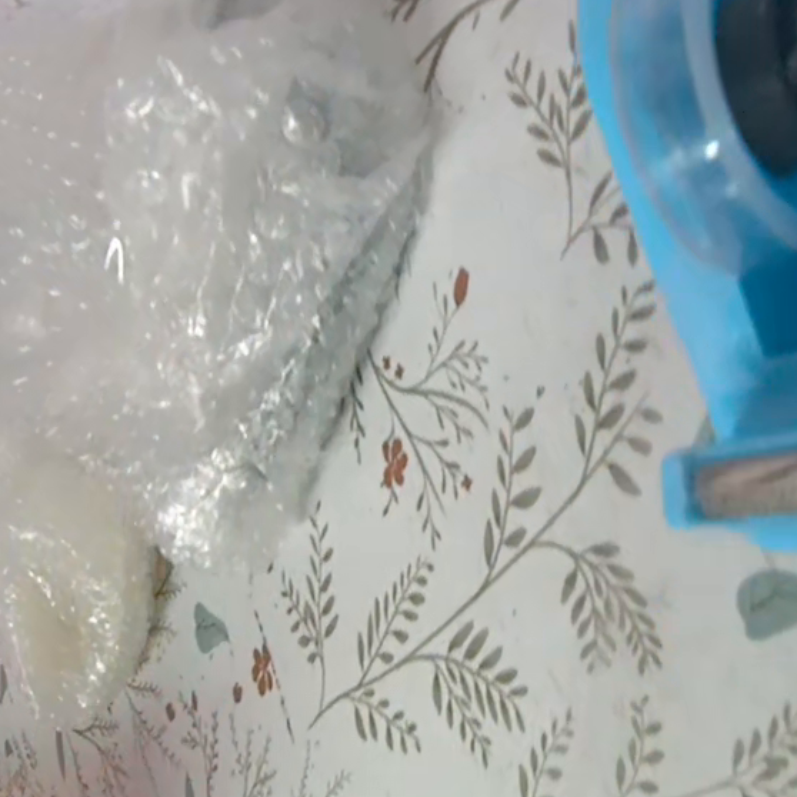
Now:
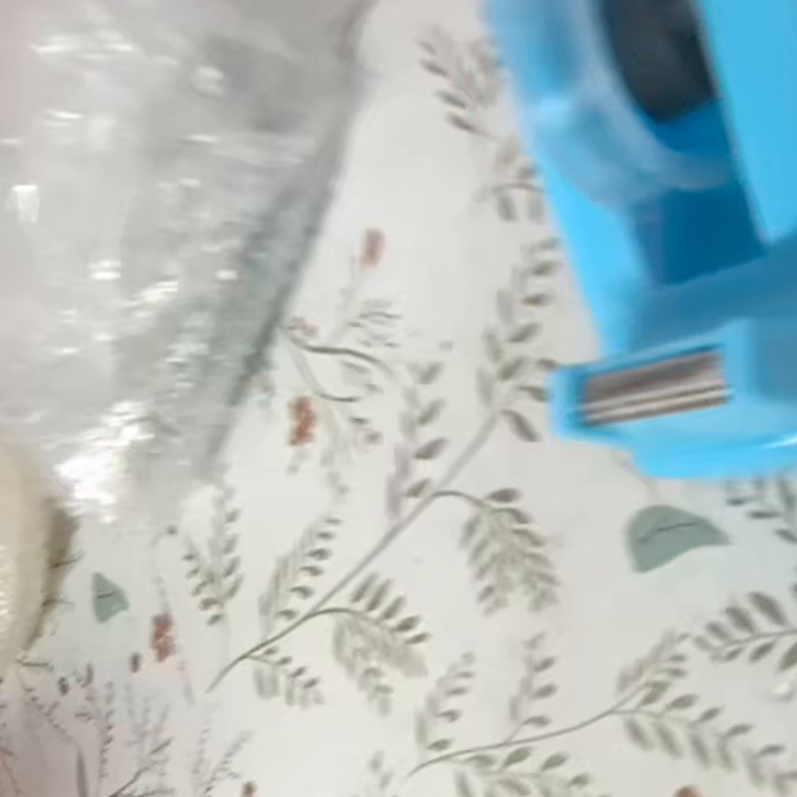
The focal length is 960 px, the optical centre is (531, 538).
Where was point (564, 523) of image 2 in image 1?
[670, 582]
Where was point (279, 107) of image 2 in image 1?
[362, 151]
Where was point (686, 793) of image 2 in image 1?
out of view
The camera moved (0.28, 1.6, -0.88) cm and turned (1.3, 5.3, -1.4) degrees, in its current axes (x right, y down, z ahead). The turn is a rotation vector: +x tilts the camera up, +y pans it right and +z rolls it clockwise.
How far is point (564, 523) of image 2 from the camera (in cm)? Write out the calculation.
In image 1: (670, 582)
Lens distortion: small
With the camera's turn undone = (670, 582) rotated by (-1.3, -5.3, 1.4) degrees = (579, 606)
Parallax in y = 606 - 523 = 83 px
Pixels from centre = 606 - 538 = 68 px
Depth = (focal length * move down - pixels from centre * move ahead) / parallax = (960 * 1.6 - 68 * (-0.88)) / 83 = (1536 - (-59.84)) / 83 = 1595.84 / 83 = 19.2 cm
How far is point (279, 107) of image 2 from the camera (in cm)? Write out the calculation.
In image 1: (362, 151)
Lens distortion: small, but non-square pixels can throw off triangulation
Depth: about 23.1 cm
